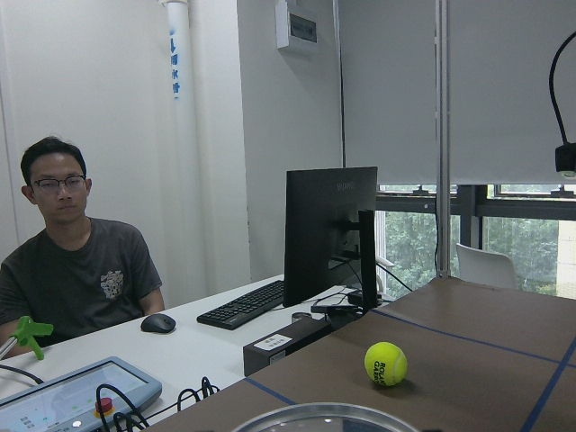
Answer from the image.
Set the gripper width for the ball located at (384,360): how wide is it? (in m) Probably around 0.07 metres.
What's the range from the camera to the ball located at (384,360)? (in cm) 66 centimetres from the camera.
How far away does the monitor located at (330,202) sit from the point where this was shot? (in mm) The monitor located at (330,202) sits about 1080 millimetres away.
